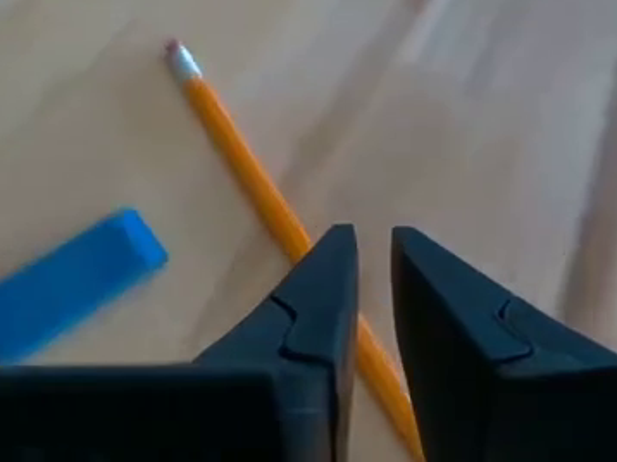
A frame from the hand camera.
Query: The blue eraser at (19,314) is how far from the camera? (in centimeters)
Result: 14.1 cm
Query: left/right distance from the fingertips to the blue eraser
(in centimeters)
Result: Left 8.9 cm
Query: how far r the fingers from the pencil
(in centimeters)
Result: 6.1 cm
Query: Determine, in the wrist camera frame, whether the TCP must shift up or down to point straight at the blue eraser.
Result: Down
